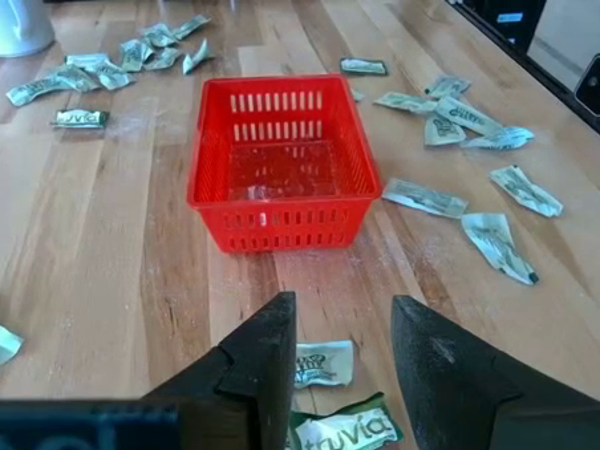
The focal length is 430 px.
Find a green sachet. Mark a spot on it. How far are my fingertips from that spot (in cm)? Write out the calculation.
Where the fingertips would meet: pixel (351, 318), depth ≈ 11.0 cm
Green sachet: pixel (336, 437), depth ≈ 20.3 cm
Forward = object depth − fingertip depth = 20.3 − 11.0 = 9.3 cm
Right of the fingertips ≈ 0.2 cm
Down from the fingertips ≈ 7.3 cm
Distance = √(forward² + right² + down²) = √(9.3² + 0.2² + 7.3²) = 11.8 cm
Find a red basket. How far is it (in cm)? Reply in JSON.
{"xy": [291, 210], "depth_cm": 25.3}
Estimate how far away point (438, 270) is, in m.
0.284
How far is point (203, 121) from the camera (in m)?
0.304
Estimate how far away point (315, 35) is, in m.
0.545
